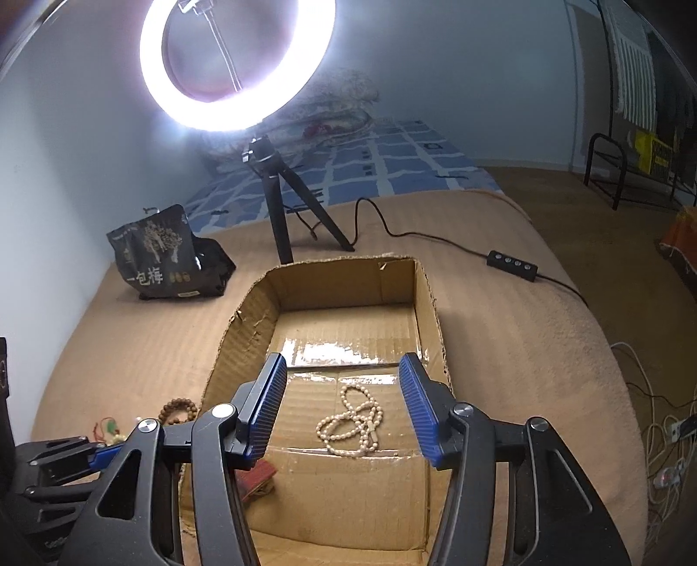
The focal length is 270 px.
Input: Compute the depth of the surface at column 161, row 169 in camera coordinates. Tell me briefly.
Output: 28.9 inches.
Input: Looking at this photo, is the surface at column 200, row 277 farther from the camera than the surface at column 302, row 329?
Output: Yes
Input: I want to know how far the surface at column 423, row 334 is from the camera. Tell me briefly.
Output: The surface at column 423, row 334 sits about 9.0 inches away.
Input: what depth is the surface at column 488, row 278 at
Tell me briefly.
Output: The depth is 11.5 inches.
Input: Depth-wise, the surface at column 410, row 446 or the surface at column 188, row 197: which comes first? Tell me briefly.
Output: Pretty sure it's the surface at column 410, row 446.
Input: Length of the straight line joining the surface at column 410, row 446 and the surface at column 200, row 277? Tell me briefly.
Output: Straight line: 13.2 inches.
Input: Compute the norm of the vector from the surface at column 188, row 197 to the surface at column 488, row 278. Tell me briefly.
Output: About 41.9 inches, straight-line.
